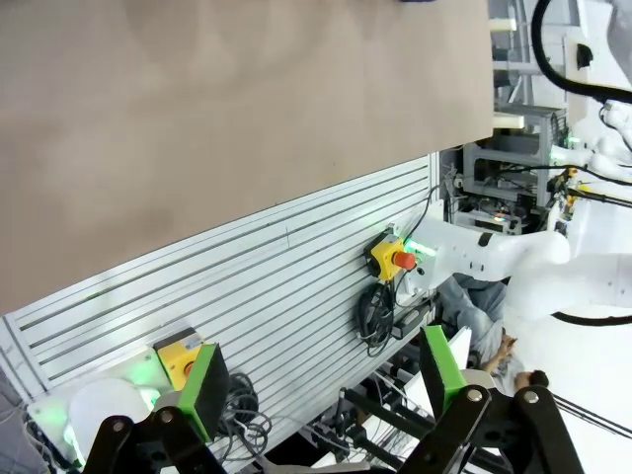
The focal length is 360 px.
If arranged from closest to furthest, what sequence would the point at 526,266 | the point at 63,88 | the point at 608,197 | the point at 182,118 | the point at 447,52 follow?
the point at 63,88
the point at 182,118
the point at 447,52
the point at 526,266
the point at 608,197

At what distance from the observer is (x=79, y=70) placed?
247 millimetres

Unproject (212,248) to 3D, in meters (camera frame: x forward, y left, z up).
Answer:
(0.550, 0.166, -0.008)

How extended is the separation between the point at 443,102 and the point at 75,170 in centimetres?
64.1

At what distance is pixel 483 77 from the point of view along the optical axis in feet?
2.468

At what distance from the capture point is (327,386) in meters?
0.849

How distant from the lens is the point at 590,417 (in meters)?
1.918

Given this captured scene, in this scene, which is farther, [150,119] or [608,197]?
[608,197]

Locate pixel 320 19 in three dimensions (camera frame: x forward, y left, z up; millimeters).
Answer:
(407, -3, 293)

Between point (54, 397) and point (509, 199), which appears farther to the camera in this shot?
point (509, 199)

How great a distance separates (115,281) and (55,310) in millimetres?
100

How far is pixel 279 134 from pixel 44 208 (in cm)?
27.6

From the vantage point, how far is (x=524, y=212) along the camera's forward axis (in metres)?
2.568

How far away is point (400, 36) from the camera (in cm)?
51.6

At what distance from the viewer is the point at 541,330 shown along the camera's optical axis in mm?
2428

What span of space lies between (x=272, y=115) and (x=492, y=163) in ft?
8.224

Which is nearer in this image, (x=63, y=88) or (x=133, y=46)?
(x=63, y=88)

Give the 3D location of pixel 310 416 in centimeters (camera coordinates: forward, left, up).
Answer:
(83.0, 1.9, -43.3)

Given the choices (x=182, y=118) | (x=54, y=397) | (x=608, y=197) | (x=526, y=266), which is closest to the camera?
(x=182, y=118)

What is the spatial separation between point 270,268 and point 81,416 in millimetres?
409

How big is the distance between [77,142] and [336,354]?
725 millimetres

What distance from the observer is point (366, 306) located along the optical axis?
0.823 meters

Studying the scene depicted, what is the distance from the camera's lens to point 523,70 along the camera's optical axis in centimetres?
187.1
